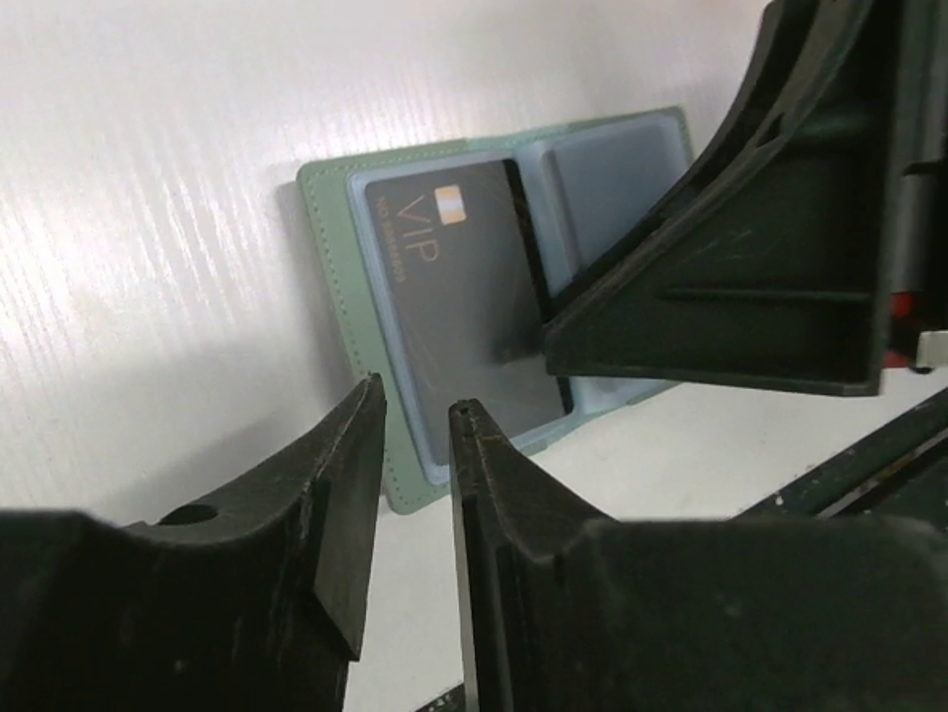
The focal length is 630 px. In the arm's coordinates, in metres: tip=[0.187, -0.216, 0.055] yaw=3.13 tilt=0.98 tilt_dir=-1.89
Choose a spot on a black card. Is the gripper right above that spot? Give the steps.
Black card: at (453, 228)
Going straight down, the gripper lands at: (356, 402)
Error right in the image ≈ 0.027 m
Error up in the image ≈ 0.054 m
Image right, in the arm's axes = (cos(yaw), sin(yaw)) = (cos(3.13), sin(3.13)) = (-1.000, 0.012)
Image up, in the arm's axes = (-sin(yaw), cos(yaw)) = (-0.012, -1.000)
Move = error right × image right + error up × image up = 0.027 × (-1.000, 0.012) + 0.054 × (-0.012, -1.000) = (-0.028, -0.054) m
Target = tip + move = (0.187, -0.216) + (-0.028, -0.054) = (0.159, -0.270) m
Distance to move = √((-0.028)² + (-0.054)²) = 0.061 m
Lined up (within 0.02 m)? 0.061 ≥ 0.02, so no
